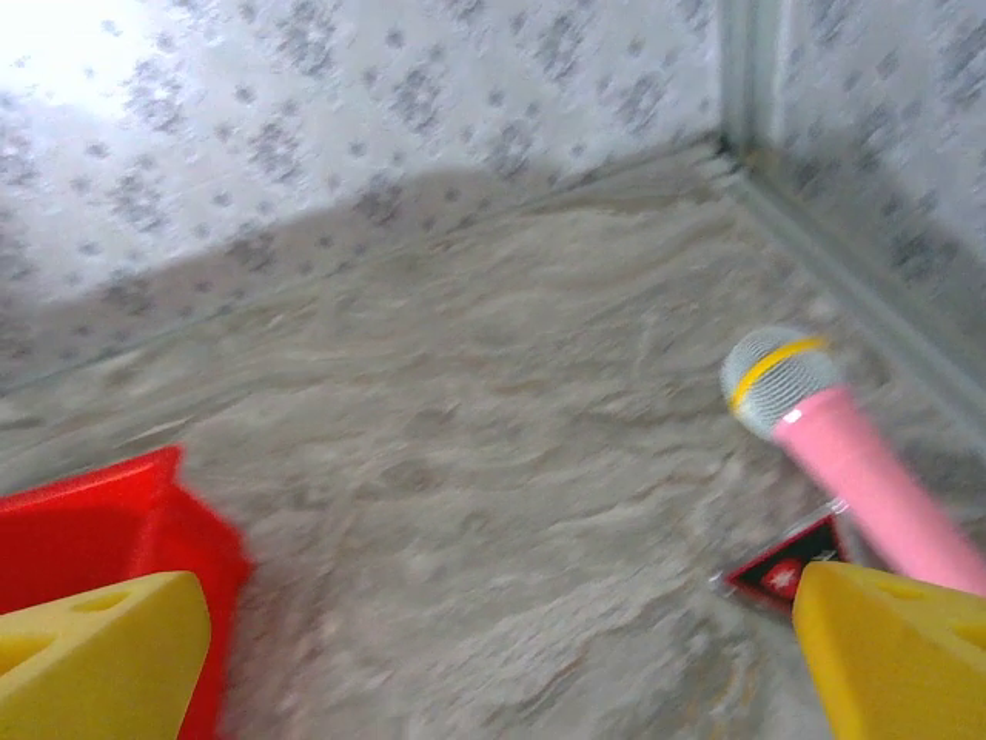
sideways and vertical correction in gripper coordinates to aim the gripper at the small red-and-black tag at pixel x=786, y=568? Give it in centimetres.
The sideways and vertical offset from the gripper's axis to the small red-and-black tag at pixel x=786, y=568 is 12.1 centimetres to the right and 10.9 centimetres down.
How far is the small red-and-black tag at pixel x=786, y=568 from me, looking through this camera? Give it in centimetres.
The distance from the camera to the small red-and-black tag at pixel x=786, y=568 is 25.0 centimetres.
